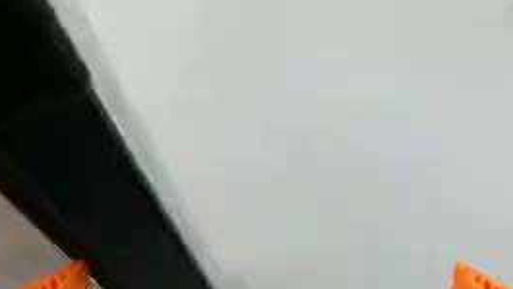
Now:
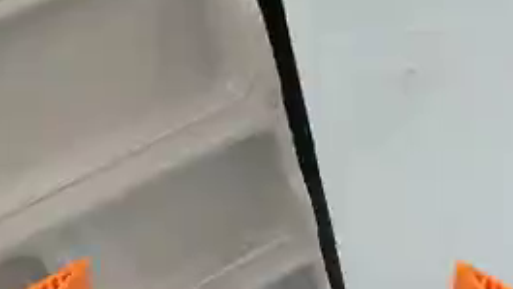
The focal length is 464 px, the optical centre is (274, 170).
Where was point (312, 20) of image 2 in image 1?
out of view
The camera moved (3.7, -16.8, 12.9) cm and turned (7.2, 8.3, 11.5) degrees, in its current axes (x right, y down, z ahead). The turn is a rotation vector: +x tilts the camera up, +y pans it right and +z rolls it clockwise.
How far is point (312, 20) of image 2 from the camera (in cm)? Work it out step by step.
In image 1: out of view, so can't triangulate
Estimated depth ≈ 185.5 cm
